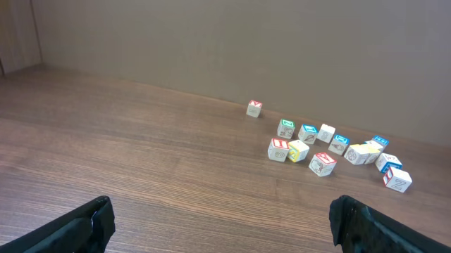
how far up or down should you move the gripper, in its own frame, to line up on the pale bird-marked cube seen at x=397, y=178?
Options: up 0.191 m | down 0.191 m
down 0.191 m
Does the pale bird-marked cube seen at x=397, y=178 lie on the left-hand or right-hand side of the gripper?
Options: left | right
right
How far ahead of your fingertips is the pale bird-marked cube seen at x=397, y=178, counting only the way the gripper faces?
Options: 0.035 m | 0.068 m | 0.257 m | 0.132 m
0.257 m
